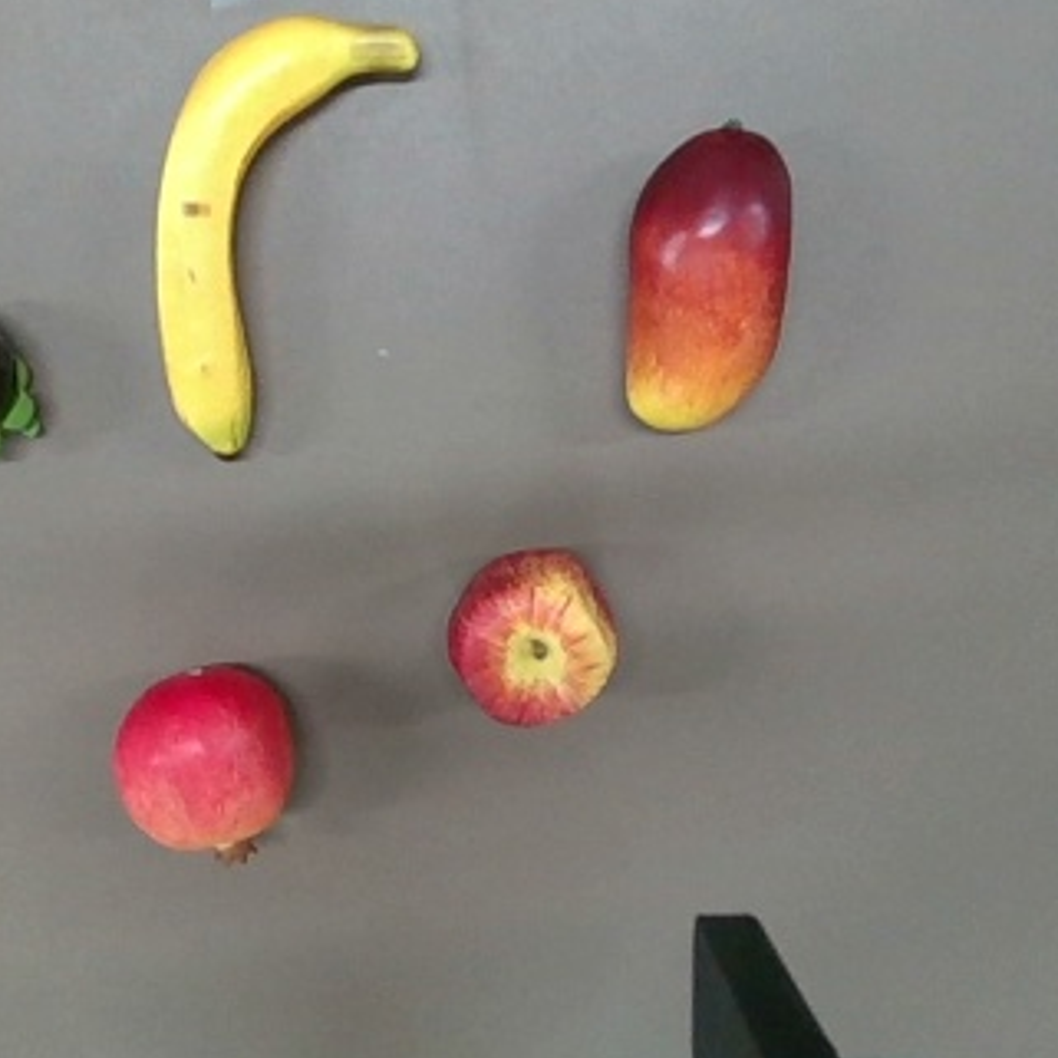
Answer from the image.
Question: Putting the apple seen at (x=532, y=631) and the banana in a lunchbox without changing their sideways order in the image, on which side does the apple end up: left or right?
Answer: Right.

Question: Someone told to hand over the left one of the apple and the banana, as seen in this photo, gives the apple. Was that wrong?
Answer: Yes.

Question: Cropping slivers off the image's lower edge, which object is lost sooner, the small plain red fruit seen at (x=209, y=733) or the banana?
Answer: The small plain red fruit.

